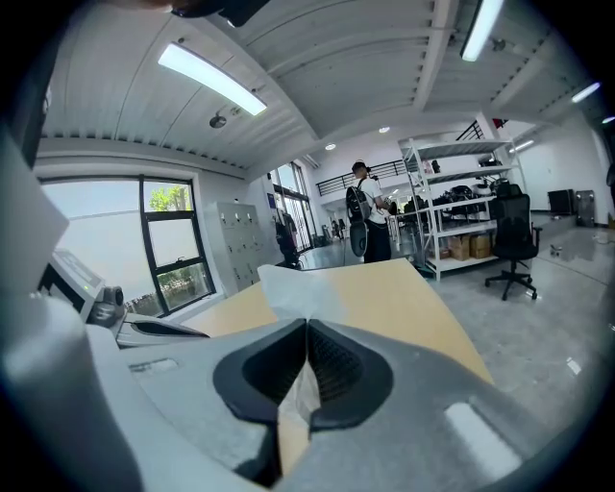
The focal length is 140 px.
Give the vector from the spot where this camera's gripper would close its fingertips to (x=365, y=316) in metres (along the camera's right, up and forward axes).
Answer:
(0.165, -0.138, 0.266)

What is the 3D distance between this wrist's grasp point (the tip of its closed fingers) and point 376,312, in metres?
0.358

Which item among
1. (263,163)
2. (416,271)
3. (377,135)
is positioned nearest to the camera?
(416,271)

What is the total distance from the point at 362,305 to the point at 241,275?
2.119 meters

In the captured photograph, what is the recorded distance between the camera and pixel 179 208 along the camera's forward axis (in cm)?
194.6

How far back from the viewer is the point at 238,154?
2.322 metres

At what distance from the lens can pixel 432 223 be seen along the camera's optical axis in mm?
1499

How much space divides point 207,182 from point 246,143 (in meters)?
0.989

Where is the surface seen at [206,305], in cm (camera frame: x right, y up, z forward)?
(-164.6, -89.2, 193.2)

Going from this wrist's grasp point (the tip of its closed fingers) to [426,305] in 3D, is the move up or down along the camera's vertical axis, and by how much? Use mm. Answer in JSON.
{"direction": "down", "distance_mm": 102}

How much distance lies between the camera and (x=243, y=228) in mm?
2325

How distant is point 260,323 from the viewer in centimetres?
46.4

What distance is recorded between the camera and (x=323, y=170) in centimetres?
505.2

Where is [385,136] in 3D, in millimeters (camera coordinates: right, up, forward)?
(2744, 4052, 4102)

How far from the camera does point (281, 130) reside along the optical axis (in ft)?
6.575

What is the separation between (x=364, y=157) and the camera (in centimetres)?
449.3

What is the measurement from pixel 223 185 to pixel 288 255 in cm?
205.4

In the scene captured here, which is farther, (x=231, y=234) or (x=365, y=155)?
(x=365, y=155)

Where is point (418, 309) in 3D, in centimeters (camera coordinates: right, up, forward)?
(29.1, -16.3, 31.8)

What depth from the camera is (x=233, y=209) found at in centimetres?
218.6

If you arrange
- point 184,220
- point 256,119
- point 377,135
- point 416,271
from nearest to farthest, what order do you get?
point 416,271 < point 256,119 < point 184,220 < point 377,135

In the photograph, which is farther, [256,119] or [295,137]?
[295,137]

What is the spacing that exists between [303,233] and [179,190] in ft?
12.144

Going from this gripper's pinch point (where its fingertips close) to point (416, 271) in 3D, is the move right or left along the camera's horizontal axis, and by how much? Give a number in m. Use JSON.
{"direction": "right", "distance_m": 0.475}

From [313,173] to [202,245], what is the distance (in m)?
4.633

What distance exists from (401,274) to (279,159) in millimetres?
2954

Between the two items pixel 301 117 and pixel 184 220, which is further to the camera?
pixel 184 220
